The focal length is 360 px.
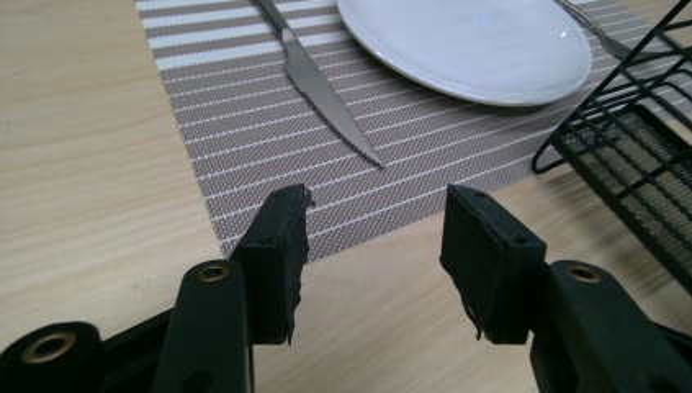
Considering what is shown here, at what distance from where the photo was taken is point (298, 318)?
151mm

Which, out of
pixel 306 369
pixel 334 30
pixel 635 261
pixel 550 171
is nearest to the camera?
pixel 306 369

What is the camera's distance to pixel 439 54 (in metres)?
0.261

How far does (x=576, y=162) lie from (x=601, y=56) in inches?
7.13

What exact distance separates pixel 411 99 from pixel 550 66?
0.121 meters

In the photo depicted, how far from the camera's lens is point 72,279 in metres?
0.146

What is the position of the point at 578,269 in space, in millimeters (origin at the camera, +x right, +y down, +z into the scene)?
(45, 14, 69)

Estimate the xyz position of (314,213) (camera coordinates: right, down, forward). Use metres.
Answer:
(-0.016, 0.009, 0.179)

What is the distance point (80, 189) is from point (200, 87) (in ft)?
0.286

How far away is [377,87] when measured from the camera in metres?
0.238

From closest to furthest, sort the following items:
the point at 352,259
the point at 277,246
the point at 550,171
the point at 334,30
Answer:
the point at 277,246
the point at 352,259
the point at 550,171
the point at 334,30

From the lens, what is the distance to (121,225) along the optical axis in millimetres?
162

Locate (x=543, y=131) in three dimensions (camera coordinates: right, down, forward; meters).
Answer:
(0.133, -0.043, 0.237)

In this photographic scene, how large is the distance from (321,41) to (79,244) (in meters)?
0.195

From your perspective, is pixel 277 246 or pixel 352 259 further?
pixel 352 259

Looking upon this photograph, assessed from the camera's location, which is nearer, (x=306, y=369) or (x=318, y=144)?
(x=306, y=369)

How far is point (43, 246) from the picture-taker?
15.2 cm

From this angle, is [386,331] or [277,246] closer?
[277,246]

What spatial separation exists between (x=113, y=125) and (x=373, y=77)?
0.160 m

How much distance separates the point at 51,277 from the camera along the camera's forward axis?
0.145 metres

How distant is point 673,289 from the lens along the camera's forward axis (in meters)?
0.185

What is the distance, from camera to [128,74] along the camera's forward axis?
0.701ft

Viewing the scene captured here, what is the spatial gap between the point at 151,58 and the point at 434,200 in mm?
196
